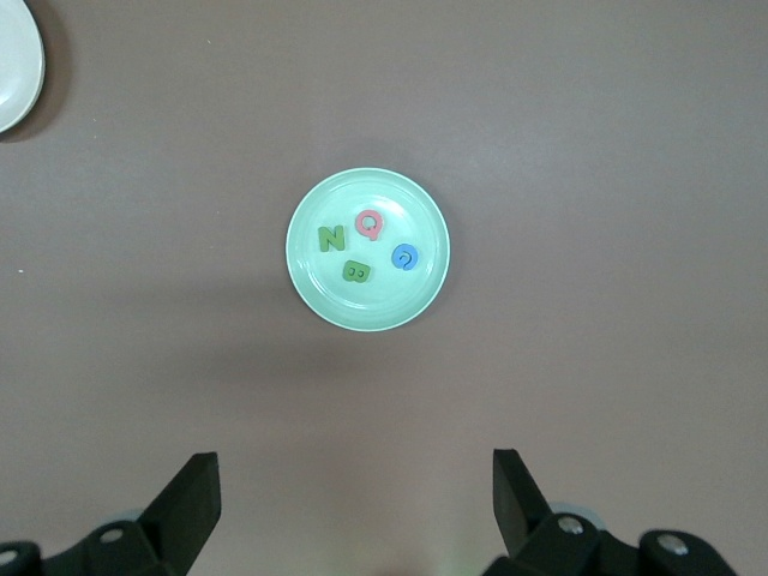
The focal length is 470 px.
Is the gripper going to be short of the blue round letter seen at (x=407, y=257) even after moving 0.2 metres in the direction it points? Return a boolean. true
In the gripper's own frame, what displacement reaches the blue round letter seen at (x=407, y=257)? right 0.041 metres / up 0.052 metres / forward 0.424 metres
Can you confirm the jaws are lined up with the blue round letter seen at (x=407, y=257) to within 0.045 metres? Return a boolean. false
